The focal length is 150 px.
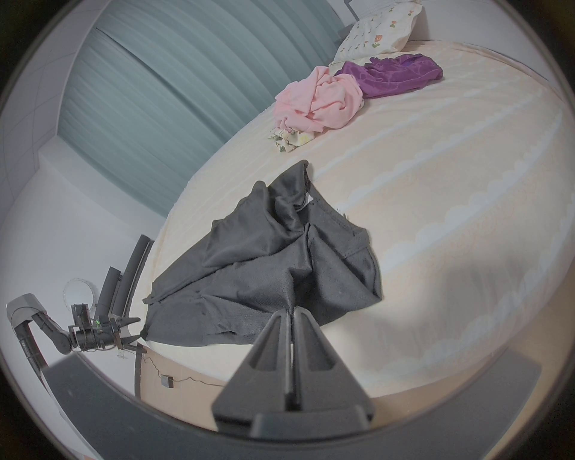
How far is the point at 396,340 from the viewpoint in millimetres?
76

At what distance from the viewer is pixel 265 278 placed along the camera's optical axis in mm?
148

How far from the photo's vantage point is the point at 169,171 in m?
1.599

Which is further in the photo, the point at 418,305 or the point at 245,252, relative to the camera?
the point at 245,252

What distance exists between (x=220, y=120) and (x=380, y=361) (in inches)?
71.67

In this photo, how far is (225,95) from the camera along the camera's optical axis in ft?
3.569

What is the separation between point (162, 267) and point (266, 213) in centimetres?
56.0

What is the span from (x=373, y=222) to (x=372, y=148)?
0.115m

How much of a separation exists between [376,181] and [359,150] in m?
0.069

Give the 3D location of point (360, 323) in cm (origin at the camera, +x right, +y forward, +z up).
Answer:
(5.3, 9.5, -6.7)

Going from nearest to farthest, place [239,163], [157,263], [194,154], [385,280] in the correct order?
[385,280] < [239,163] < [157,263] < [194,154]

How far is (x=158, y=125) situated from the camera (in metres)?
1.145

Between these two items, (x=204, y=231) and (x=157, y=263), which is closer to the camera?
(x=204, y=231)

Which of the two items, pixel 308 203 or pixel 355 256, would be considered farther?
pixel 308 203

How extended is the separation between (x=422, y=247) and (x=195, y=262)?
33.0 centimetres

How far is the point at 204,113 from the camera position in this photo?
3.887 ft

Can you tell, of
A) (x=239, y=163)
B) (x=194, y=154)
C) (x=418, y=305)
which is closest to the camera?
(x=418, y=305)

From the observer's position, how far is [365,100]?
0.248 metres

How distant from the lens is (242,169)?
1.391ft

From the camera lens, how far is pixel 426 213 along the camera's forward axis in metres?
0.101

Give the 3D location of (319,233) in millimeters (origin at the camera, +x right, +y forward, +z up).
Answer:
(33, 155, -3)

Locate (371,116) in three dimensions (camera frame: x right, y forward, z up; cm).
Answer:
(14.4, 20.7, 19.2)

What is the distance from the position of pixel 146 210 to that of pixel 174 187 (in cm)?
71.7
